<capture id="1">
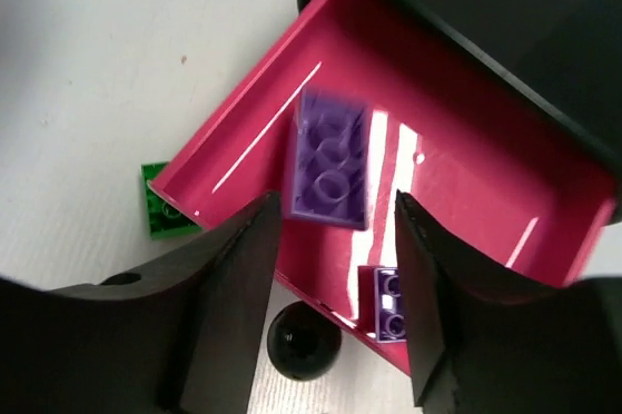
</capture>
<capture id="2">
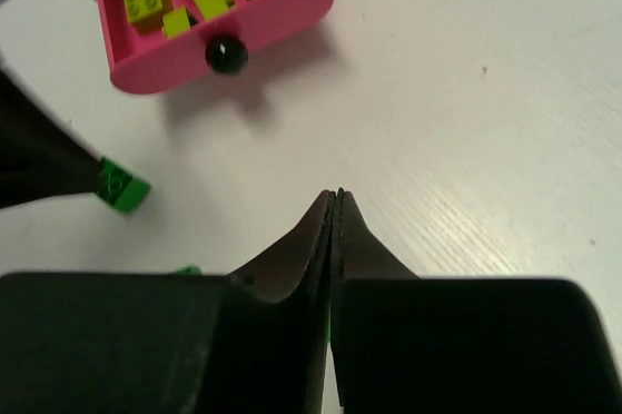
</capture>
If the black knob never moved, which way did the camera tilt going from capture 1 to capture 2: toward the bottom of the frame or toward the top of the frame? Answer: Toward the bottom of the frame.
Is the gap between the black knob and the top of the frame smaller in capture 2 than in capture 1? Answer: Yes.
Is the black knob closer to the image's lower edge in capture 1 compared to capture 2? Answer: Yes.
